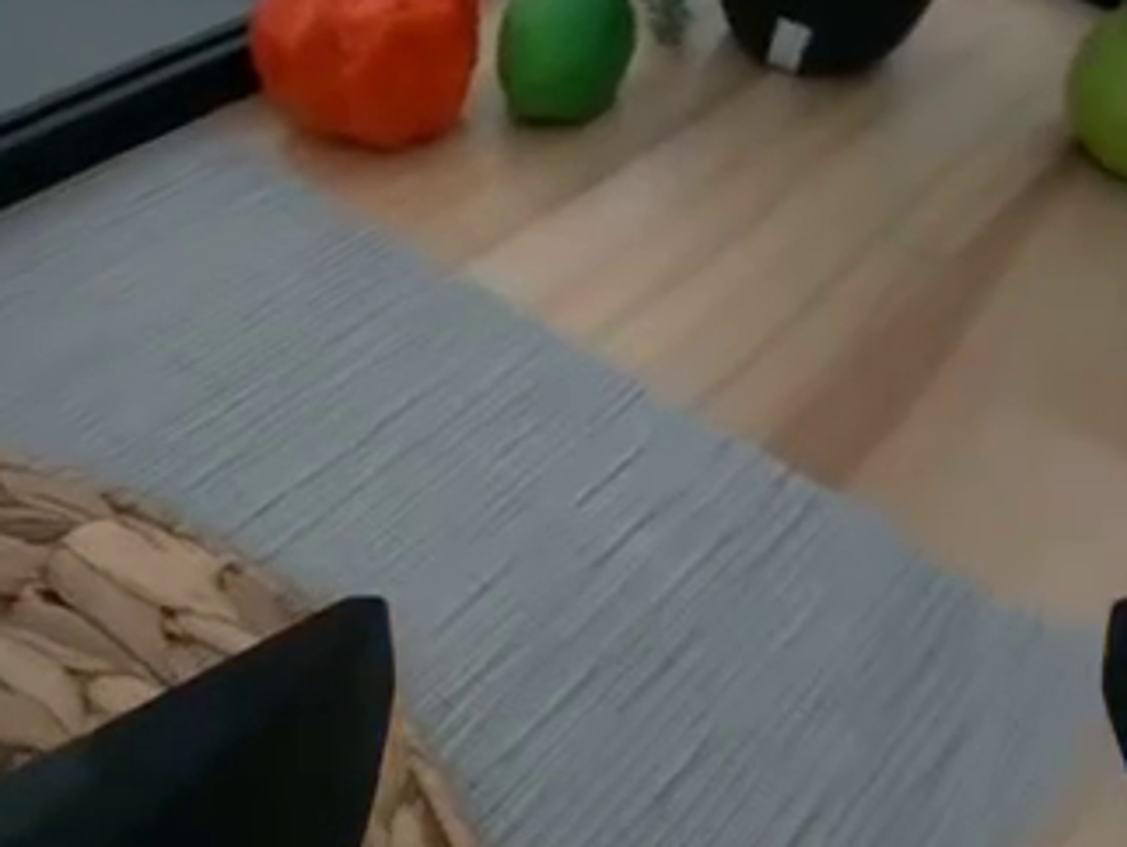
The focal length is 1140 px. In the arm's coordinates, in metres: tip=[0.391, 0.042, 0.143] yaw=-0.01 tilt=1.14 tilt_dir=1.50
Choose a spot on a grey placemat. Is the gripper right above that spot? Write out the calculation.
Grey placemat: pixel (582, 593)
Going straight down, the gripper lands: below the picture
Gap right in the picture ≈ -0.014 m
Gap up in the picture ≈ 0.117 m
Picture right, in the arm's axes = (cos(yaw), sin(yaw)) = (cos(-0.01), sin(-0.01)) = (1.000, -0.010)
Picture up, in the arm's axes = (-sin(yaw), cos(yaw)) = (0.010, 1.000)
Move = gap right · picture right + gap up · picture up = -0.014 · (1.000, -0.010) + 0.117 · (0.010, 1.000) = (-0.013, 0.117) m
New position = tip + move = (0.391, 0.042) + (-0.013, 0.117) = (0.378, 0.159) m
Length of the move = √((-0.013)² + 0.117²) = 0.118 m
Lined up (within 0.02 m)? 0.118 ≥ 0.02, so no
